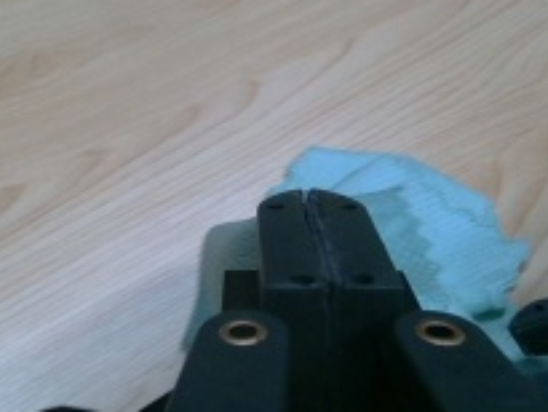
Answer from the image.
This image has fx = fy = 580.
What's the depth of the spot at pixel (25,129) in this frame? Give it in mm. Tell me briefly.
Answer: Roughly 235 millimetres.
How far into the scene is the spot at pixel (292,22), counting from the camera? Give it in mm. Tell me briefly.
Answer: I'd say 305 millimetres.
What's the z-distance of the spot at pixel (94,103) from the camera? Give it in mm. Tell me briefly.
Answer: The camera is 250 millimetres from the spot at pixel (94,103).
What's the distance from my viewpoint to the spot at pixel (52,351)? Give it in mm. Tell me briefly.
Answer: Roughly 187 millimetres from the viewpoint.
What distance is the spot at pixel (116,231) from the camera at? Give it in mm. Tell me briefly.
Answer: Its depth is about 216 millimetres.
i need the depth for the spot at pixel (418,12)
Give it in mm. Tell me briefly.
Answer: It's 329 millimetres away.
